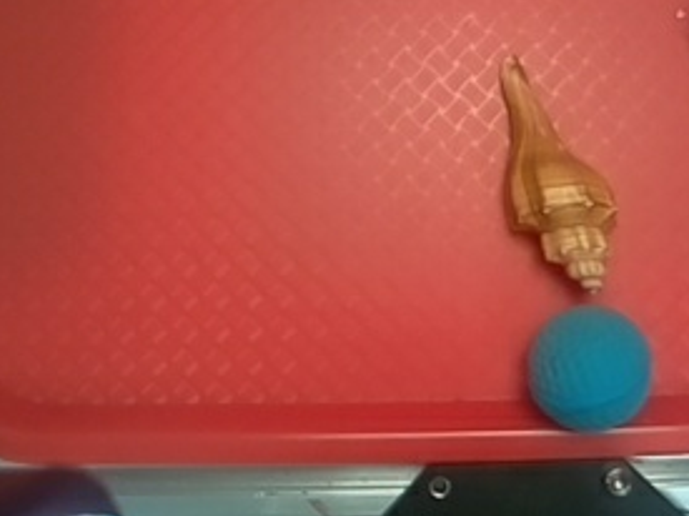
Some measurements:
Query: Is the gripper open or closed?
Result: can't tell from this view
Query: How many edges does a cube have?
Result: 12 edges
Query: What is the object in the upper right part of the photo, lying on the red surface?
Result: a brown seashell
Query: What depth would a depth sensor at the camera report for the shell at pixel (554, 184)?
Result: 10.5in.
Query: how far away is the shell at pixel (554, 184) from point (271, 46)
Result: 4.5in.
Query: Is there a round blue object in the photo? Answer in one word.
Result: Yes
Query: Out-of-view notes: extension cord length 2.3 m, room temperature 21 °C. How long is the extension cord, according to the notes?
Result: The extension cord is 2.3 m long.
